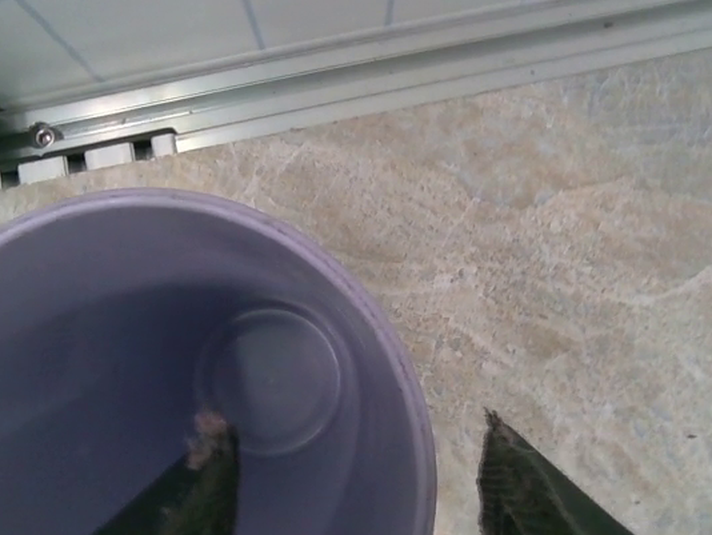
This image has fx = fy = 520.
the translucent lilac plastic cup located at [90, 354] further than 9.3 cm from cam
Yes

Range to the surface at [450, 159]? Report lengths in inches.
8.4 in

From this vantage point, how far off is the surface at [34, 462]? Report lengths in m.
0.108 m

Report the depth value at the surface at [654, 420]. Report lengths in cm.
20.3 cm

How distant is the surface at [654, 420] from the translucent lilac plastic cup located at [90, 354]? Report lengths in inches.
7.9 in

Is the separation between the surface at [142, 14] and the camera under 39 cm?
Yes

